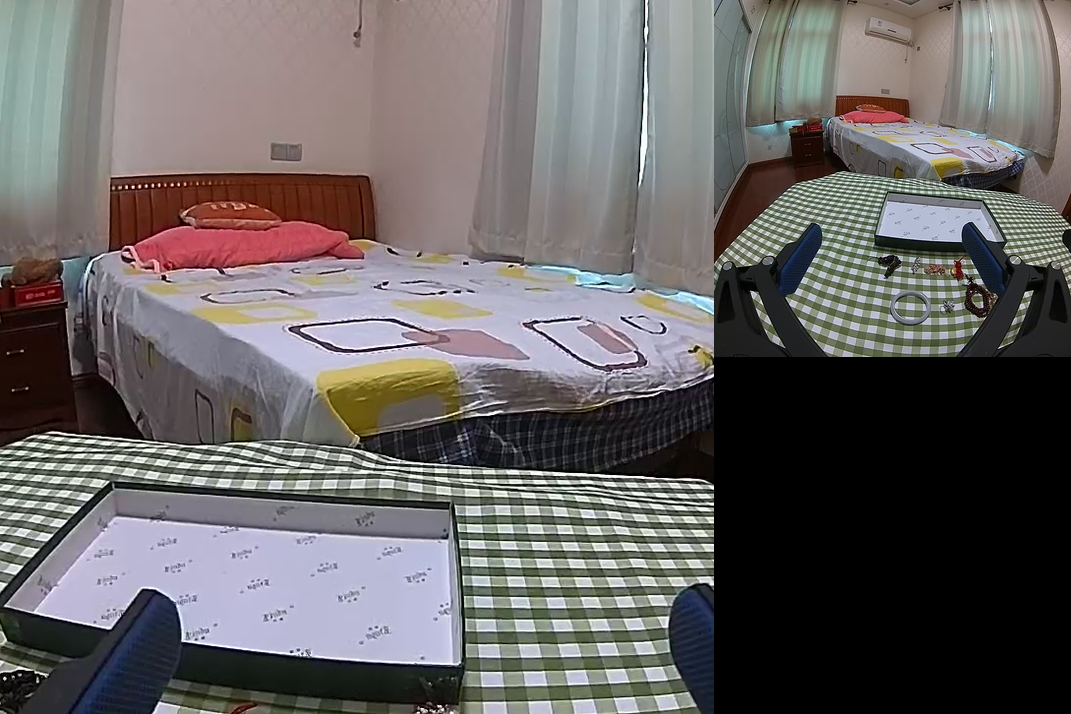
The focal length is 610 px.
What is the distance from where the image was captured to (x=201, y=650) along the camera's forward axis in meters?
0.33

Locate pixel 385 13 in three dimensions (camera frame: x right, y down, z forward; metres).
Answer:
(0.111, -1.908, 2.942)

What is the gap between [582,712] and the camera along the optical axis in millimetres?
305

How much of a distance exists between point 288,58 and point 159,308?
1992 mm

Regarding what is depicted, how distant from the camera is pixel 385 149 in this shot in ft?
10.12

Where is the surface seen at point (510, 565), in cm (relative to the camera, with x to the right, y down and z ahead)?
(12.8, 17.5, 47.4)

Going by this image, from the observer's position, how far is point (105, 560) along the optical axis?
0.47 meters

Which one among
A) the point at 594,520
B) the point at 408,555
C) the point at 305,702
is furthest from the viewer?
the point at 594,520

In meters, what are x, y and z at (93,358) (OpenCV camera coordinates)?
(-1.162, -0.014, 2.487)

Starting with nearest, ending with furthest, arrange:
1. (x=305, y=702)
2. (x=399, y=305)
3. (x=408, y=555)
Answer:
(x=305, y=702) → (x=408, y=555) → (x=399, y=305)

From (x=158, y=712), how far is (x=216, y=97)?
2.87 m

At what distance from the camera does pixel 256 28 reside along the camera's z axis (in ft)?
8.87

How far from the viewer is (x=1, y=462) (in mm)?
663

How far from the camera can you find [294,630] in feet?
1.29

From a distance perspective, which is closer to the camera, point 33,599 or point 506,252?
point 33,599

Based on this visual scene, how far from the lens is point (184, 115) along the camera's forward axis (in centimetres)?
264.0

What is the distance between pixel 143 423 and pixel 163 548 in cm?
122.1

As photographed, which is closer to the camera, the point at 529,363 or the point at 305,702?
the point at 305,702

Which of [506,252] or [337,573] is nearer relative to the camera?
[337,573]

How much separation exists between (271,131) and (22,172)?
49.40 inches

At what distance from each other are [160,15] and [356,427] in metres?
2.56

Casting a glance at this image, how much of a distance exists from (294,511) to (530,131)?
2.04 metres

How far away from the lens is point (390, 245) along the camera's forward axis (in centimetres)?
311.2
